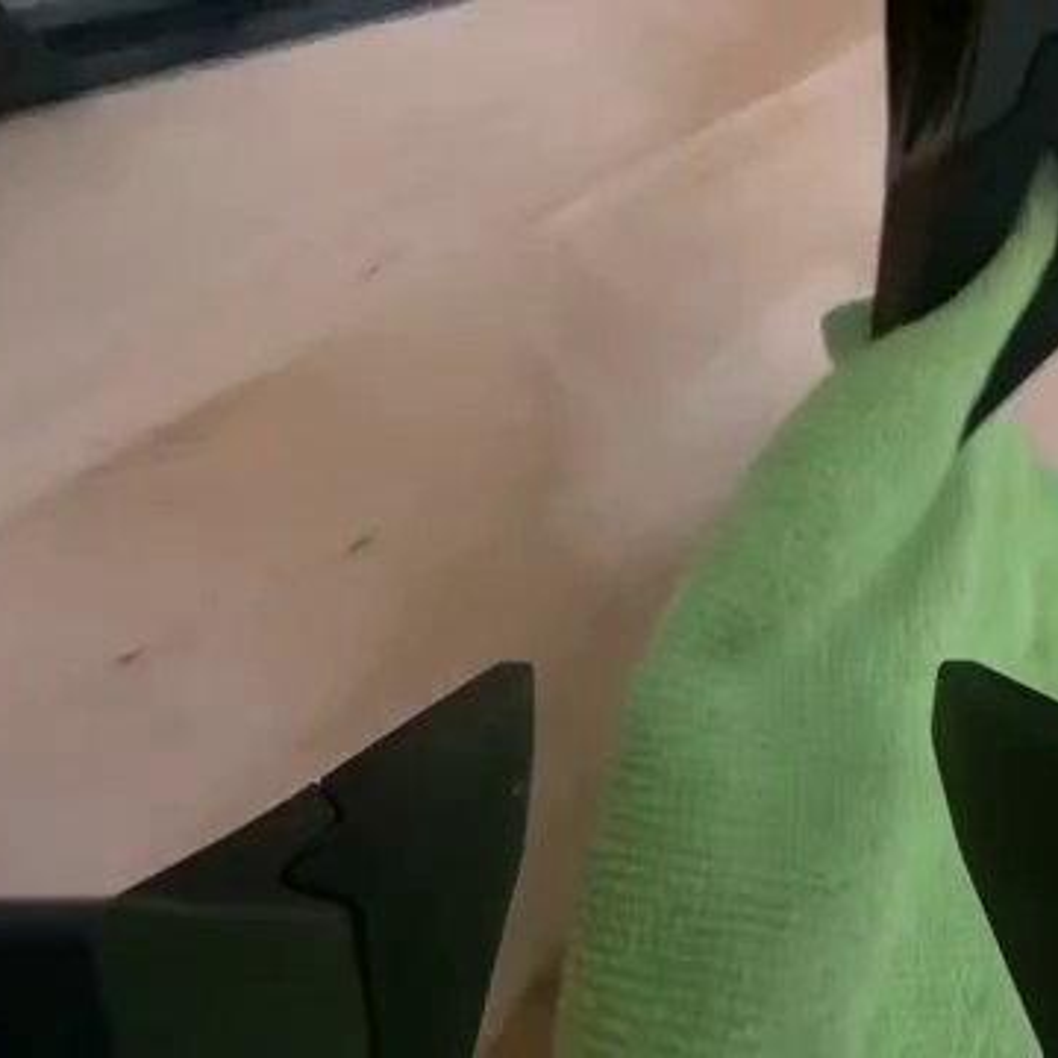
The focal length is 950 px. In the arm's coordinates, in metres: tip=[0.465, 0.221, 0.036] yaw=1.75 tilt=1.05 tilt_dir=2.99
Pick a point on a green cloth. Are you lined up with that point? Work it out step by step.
Green cloth: pixel (789, 927)
Where the gripper would land if lowered vertically: (645, 767)
Offset right in the image: about 0.021 m
Offset up in the image: about -0.018 m
Image right, in the arm's axes = (cos(yaw), sin(yaw)) = (cos(1.75), sin(1.75)) = (-0.178, 0.984)
Image up, in the arm's axes = (-sin(yaw), cos(yaw)) = (-0.984, -0.178)
Move = offset right * image right + offset up * image up = 0.021 * (-0.178, 0.984) + (-0.018) * (-0.984, -0.178) = (0.014, 0.024) m
Target = tip + move = (0.465, 0.221) + (0.014, 0.024) = (0.479, 0.245) m
Length of the move = sqrt(0.014^2 + 0.024^2) = 0.028 m
Lined up (within 0.02 m)? 0.028 >= 0.02, so no
